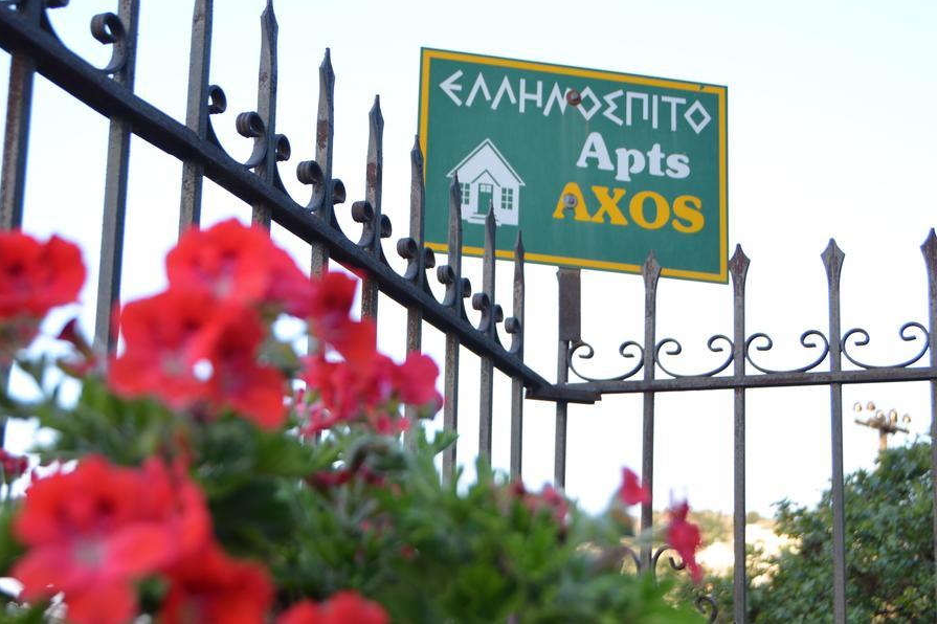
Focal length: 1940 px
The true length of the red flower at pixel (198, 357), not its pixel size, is 54 mm.
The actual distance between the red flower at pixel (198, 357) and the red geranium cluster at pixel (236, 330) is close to 14 mm.
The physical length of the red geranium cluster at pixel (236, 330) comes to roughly 99 mm.
